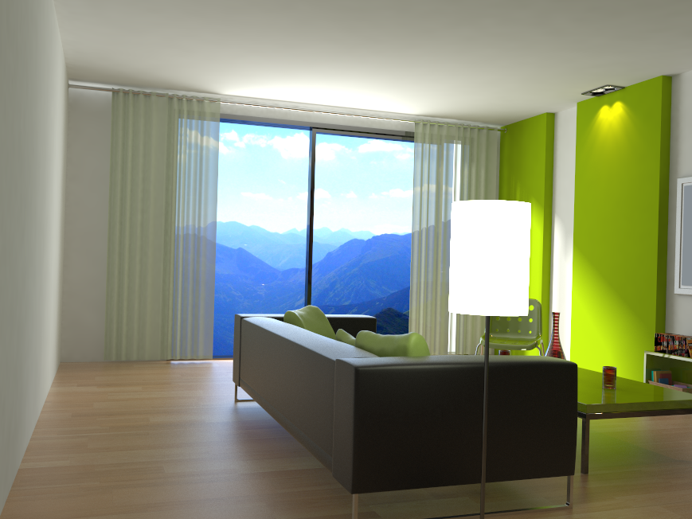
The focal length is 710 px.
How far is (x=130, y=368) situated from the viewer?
6.37 metres

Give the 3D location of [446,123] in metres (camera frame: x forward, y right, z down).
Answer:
(7.77, 1.10, -1.49)

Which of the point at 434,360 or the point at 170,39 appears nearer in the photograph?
the point at 434,360

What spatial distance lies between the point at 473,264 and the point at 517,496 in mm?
1285

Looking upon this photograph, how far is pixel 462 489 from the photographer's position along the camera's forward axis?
3211mm

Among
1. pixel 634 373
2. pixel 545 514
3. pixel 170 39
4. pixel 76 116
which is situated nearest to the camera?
pixel 545 514

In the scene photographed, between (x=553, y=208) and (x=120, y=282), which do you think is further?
(x=553, y=208)

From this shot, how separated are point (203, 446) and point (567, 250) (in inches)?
180

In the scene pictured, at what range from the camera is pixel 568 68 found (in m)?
5.69

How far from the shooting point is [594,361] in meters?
6.50

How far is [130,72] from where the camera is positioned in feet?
20.5

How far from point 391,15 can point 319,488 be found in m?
3.01

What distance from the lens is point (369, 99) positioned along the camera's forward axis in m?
7.00

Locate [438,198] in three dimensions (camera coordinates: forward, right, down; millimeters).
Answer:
(7800, 1021, -673)

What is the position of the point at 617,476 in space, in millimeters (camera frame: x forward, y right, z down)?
(3480, 1339, 1070)

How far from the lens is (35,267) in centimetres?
385

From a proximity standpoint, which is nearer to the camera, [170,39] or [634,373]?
[170,39]

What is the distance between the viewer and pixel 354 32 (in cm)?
496

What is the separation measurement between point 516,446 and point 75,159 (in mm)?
5277

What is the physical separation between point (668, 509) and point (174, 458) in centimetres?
231

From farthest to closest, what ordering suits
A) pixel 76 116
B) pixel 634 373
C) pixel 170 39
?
pixel 76 116, pixel 634 373, pixel 170 39

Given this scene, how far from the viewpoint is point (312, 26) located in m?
4.87

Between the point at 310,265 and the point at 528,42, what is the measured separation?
3.34m
